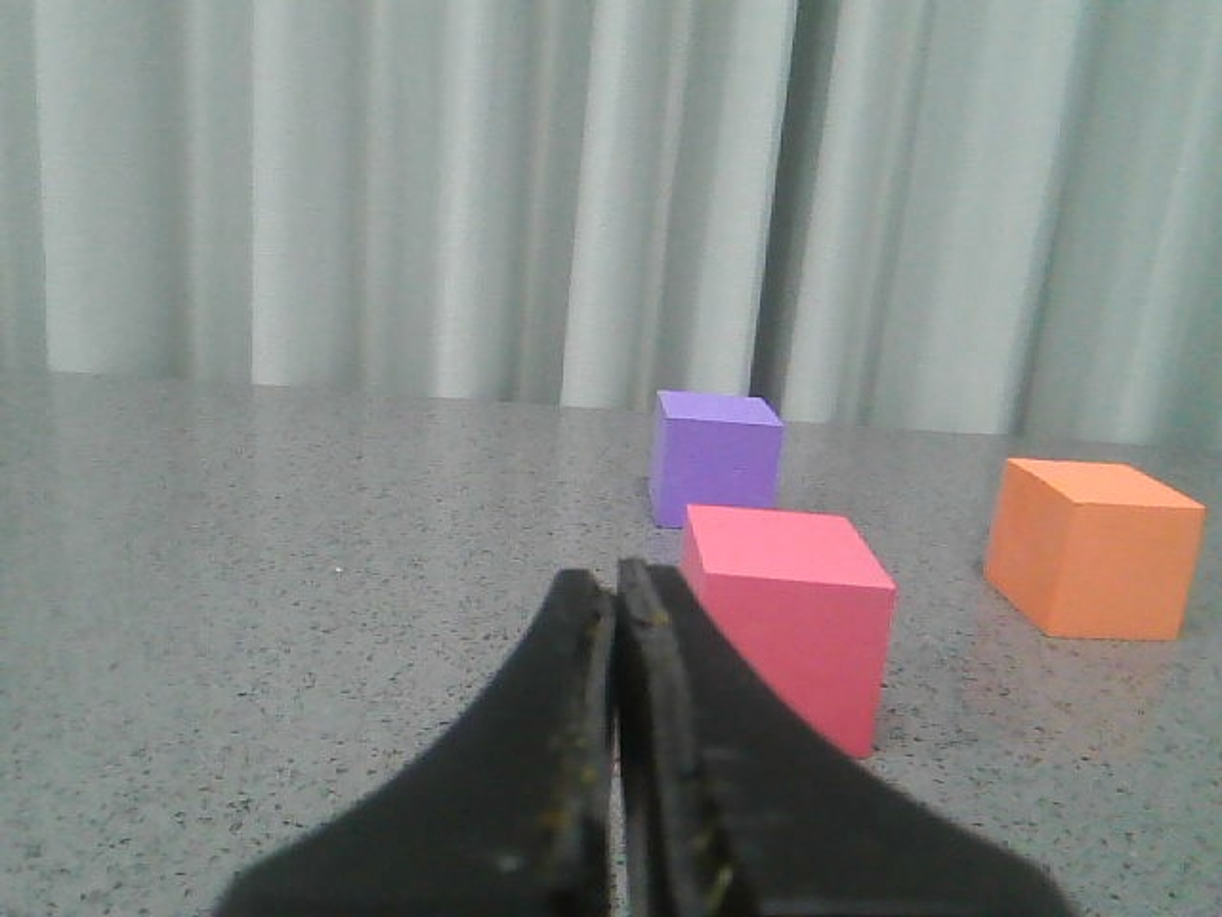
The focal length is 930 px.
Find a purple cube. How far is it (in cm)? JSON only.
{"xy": [715, 440], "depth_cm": 47.7}
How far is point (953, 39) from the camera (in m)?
0.700
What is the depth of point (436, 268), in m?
0.706
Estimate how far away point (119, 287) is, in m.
0.700
